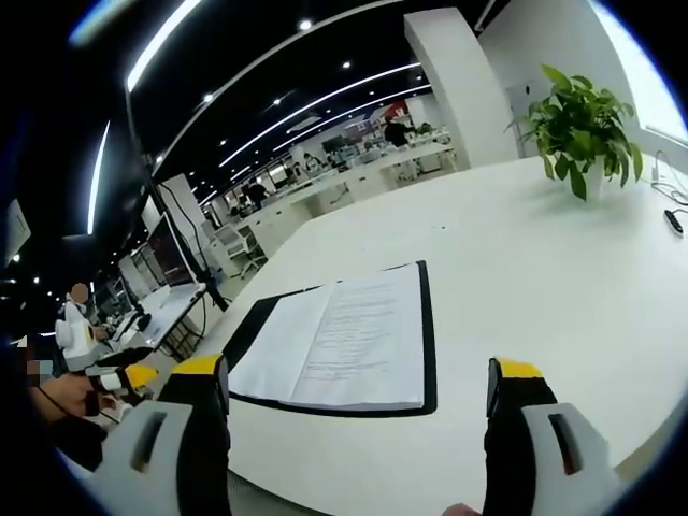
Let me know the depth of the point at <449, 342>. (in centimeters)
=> The camera is 27.4 cm from the point at <449, 342>.
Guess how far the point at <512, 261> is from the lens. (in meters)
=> 0.340 m or so.
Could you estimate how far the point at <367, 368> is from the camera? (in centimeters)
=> I'd estimate 28.5 cm.
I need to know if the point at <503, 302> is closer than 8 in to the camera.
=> nope
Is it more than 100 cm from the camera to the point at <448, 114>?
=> yep
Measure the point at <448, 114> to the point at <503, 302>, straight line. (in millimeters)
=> Just about 2831 mm.
